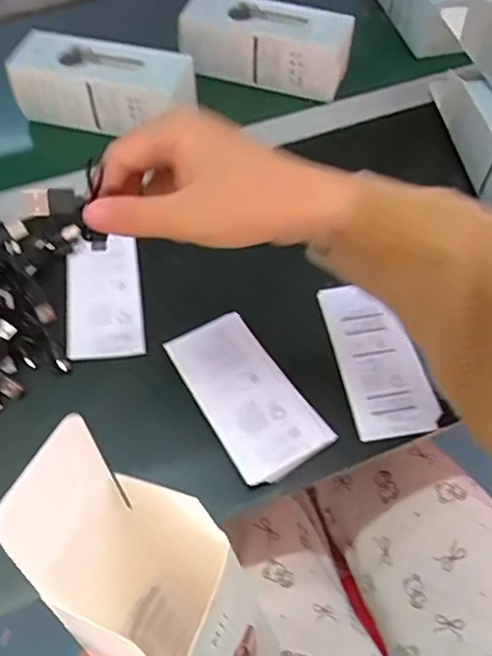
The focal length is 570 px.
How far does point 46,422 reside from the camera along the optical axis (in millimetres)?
409

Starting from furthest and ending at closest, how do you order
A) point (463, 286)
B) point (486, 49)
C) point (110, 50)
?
1. point (110, 50)
2. point (486, 49)
3. point (463, 286)

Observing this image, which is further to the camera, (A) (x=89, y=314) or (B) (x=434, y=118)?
(B) (x=434, y=118)

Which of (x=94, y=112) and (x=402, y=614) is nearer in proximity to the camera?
(x=402, y=614)

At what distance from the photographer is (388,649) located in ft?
1.70

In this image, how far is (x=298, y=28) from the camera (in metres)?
0.56

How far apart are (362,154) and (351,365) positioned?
22.0cm

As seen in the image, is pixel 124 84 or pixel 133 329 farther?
pixel 124 84

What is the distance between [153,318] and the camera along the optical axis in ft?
1.45

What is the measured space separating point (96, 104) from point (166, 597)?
1.435 ft

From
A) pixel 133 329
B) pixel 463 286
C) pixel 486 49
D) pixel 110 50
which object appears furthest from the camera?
pixel 110 50

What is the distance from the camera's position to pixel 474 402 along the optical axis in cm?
34.0

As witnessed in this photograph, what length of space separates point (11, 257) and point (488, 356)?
0.34 meters

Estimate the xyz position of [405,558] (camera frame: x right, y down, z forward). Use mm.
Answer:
(139, 201, 498)

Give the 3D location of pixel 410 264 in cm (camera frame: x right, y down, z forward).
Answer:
(8.4, -3.2, 29.7)

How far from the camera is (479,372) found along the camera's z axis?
1.068ft

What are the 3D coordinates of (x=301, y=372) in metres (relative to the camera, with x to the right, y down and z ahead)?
(0.041, 0.033, 0.421)

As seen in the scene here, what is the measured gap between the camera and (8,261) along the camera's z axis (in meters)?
0.43

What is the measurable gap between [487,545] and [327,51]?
47.1 cm

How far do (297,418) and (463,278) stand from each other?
0.15 meters

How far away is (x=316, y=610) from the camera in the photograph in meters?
0.47

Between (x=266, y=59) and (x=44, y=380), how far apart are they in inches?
15.01

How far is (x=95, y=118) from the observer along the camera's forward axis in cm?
55.4
